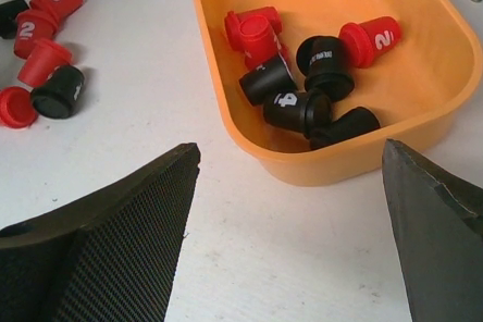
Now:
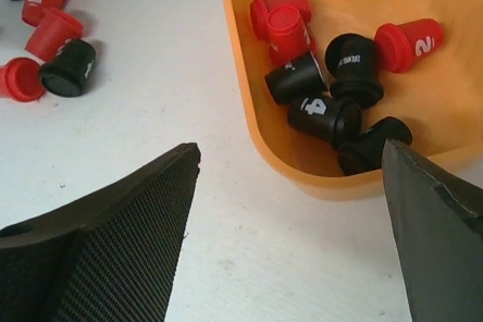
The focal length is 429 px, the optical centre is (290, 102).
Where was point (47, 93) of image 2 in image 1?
[39, 116]
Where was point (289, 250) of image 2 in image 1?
[272, 237]
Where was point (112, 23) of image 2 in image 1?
[99, 50]
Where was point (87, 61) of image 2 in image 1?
[76, 84]
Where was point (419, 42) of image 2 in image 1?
[378, 36]
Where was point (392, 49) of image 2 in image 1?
[354, 45]
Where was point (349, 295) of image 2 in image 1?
[330, 272]
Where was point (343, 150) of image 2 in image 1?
[313, 136]
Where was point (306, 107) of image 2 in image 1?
[279, 101]
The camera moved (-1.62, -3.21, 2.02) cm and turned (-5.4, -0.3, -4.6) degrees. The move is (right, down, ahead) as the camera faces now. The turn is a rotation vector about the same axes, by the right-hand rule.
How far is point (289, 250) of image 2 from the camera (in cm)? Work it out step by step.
In image 1: (272, 237)
Lens distortion: small
With the camera's turn undone = (272, 237) rotated by (5.4, 0.3, 4.6) degrees = (266, 192)
Disparity in y = 192 − 250 = -58 px
Pixels from centre = 192 − 102 = 90 px
Depth = (focal length × move down − pixels from centre × move ahead) / disparity = (429 × (-3.21) − 90 × 2.02) / (-58) = (-1377.09 − 181.8) / (-58) = -1558.89 / (-58) = 26.9 cm
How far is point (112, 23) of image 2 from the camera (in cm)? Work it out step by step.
In image 1: (99, 50)
Lens distortion: small
With the camera's turn undone = (99, 50) rotated by (5.4, 0.3, 4.6) degrees = (105, -7)
Disparity in y = -7 − 23 = -30 px
Pixels from centre = -7 − 102 = -109 px
Depth = (focal length × move down − pixels from centre × move ahead) / disparity = (429 × (-3.21) − (-109) × 2.02) / (-30) = (-1377.09 − (-220.18)) / (-30) = -1156.91 / (-30) = 38.6 cm
